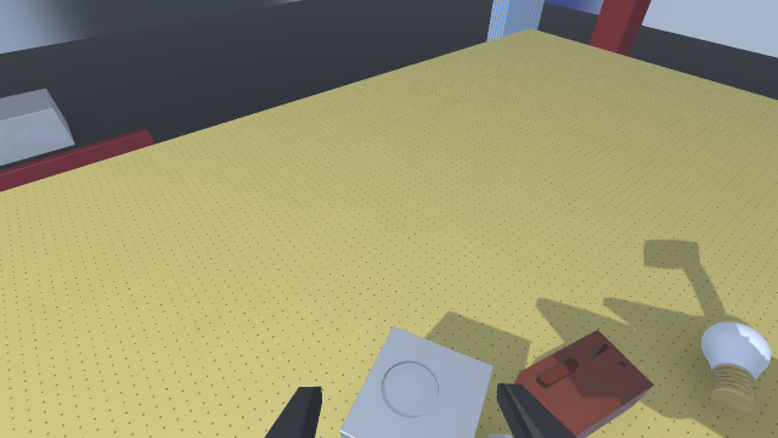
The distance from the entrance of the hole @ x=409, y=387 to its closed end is 0.3 centimetres.
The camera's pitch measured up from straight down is 48 deg.
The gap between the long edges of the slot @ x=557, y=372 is 1.1 centimetres.
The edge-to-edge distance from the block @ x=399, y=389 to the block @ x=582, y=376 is 3.1 centimetres.
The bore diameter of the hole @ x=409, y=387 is 3.8 centimetres.
